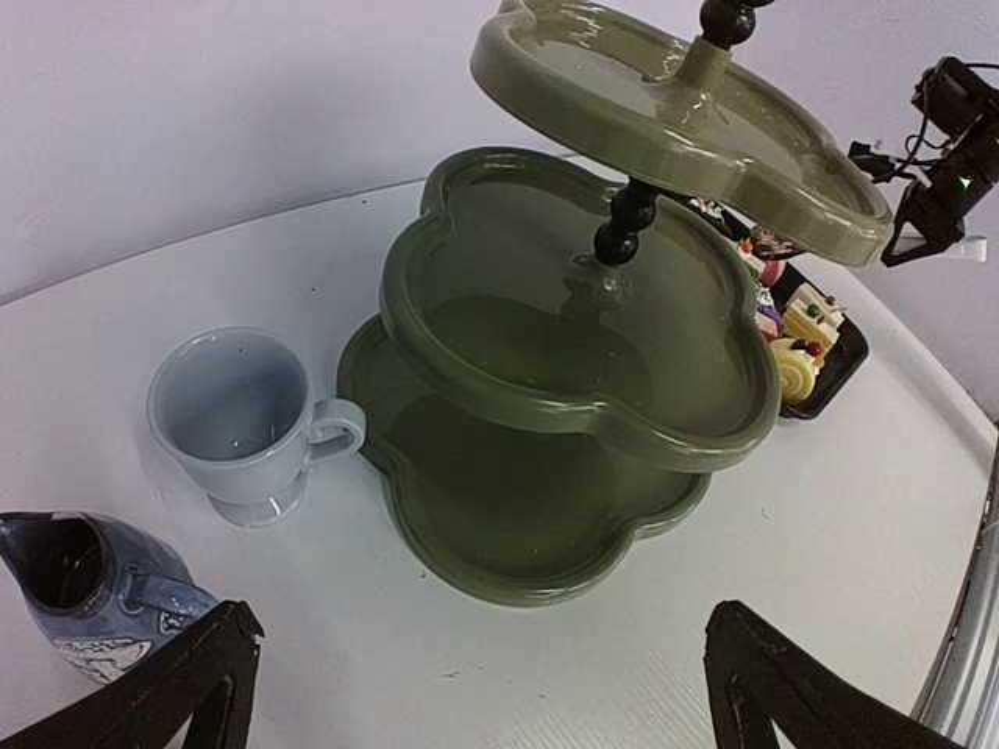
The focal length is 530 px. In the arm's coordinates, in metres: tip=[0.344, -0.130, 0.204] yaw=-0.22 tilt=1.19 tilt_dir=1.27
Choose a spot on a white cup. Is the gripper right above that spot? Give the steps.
White cup: at (234, 412)
Where the gripper would land: (409, 716)
Error right in the image ≈ -0.120 m
Error up in the image ≈ 0.150 m
Image right, in the arm's axes = (cos(yaw), sin(yaw)) = (cos(-0.22), sin(-0.22)) = (0.976, -0.218)
Image up, in the arm's axes = (-sin(yaw), cos(yaw)) = (0.218, 0.976)
Move = error right × image right + error up × image up = -0.120 × (0.976, -0.218) + 0.150 × (0.218, 0.976) = (-0.084, 0.173) m
Goal = tip + move = (0.344, -0.130) + (-0.084, 0.173) = (0.260, 0.043) m
Distance to move = √((-0.084)² + 0.173²) = 0.192 m
Lined up (within 0.02 m)? 0.192 ≥ 0.02, so no
